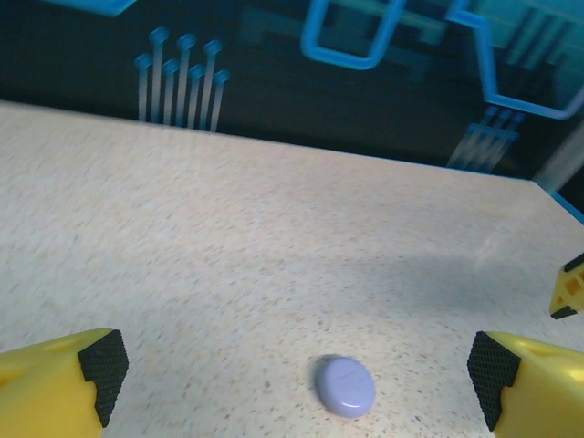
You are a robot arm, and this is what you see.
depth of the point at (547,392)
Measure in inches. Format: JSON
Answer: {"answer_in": 2.5}
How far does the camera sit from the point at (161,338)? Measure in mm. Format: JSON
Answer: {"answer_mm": 299}
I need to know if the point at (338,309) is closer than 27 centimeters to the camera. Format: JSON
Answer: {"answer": false}
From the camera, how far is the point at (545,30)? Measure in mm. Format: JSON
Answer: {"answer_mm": 602}
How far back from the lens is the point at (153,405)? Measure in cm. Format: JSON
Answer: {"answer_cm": 25.9}
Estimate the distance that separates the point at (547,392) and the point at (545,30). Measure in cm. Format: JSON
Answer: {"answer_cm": 75.0}
